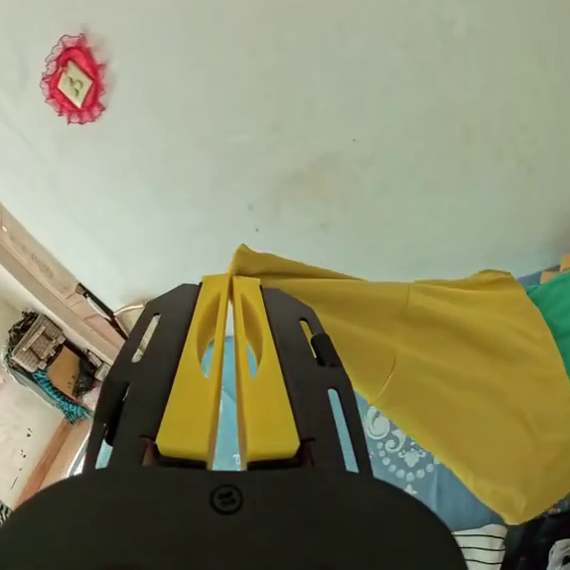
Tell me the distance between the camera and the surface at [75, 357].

approx. 232.2 cm

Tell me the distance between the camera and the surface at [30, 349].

approx. 179.1 cm

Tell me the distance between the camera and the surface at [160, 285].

approx. 111.7 cm

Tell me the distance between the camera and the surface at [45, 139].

approx. 63.5 cm

